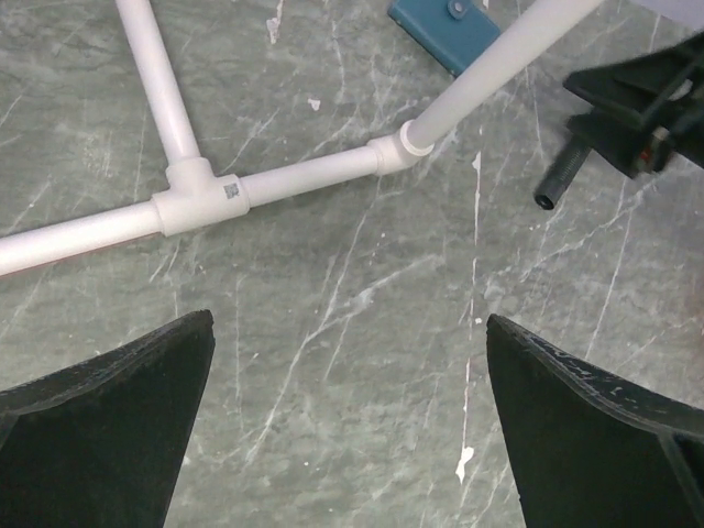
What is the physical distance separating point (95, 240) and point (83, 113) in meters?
0.11

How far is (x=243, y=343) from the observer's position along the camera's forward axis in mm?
389

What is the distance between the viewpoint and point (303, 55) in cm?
44.4

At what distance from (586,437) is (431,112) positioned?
1.070ft

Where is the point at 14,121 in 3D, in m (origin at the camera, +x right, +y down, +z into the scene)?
(-0.251, -0.106, 0.359)

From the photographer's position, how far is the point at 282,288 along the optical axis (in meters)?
0.41

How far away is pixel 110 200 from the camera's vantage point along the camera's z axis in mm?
371

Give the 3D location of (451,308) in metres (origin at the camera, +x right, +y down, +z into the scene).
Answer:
(0.096, 0.043, 0.457)

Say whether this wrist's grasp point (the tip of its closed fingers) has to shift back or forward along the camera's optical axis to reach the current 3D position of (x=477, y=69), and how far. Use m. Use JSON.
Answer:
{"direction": "forward", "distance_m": 0.160}

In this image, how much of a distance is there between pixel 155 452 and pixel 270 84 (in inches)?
14.97

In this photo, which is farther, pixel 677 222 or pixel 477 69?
pixel 677 222

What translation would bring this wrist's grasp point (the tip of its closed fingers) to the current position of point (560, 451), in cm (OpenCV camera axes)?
(4.2, 1.8, -5.9)

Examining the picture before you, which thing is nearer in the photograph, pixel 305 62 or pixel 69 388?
pixel 69 388

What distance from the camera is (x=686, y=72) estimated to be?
0.34 metres

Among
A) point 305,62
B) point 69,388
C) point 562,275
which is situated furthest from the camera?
point 562,275

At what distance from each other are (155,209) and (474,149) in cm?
31.7

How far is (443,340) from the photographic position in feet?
1.48

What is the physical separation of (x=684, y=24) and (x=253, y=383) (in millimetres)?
734

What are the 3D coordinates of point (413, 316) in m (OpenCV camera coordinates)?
(0.057, 0.049, 0.443)

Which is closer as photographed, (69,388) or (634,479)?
(634,479)

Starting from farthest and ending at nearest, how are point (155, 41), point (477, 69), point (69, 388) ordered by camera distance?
point (155, 41) → point (477, 69) → point (69, 388)

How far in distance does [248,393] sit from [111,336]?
0.365 feet

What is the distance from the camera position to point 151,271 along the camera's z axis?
0.37m

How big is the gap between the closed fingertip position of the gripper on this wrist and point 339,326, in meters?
0.27

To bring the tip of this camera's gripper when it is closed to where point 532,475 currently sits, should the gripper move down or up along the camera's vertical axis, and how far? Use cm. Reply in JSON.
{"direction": "down", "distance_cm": 3.0}

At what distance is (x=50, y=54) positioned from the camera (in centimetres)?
37.3

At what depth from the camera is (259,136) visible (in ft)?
1.37
